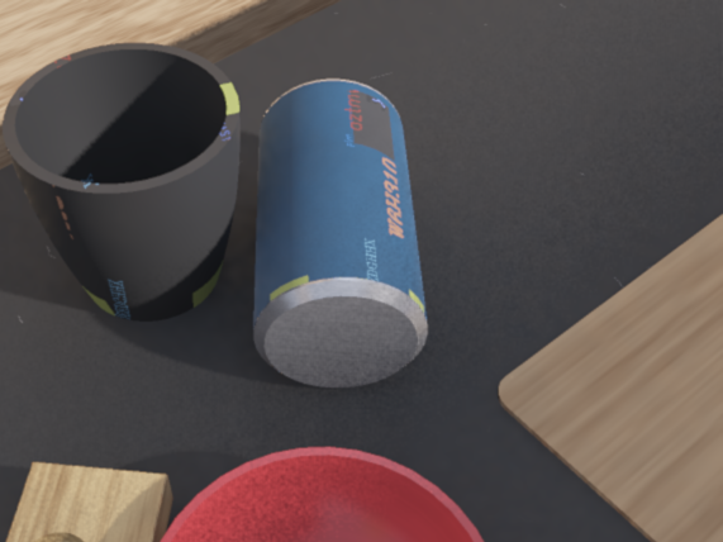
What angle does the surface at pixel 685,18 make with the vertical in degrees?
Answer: 90
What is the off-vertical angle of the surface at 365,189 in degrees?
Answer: 71
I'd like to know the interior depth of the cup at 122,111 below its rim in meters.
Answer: 0.085
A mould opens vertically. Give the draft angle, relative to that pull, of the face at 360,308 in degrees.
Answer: 0
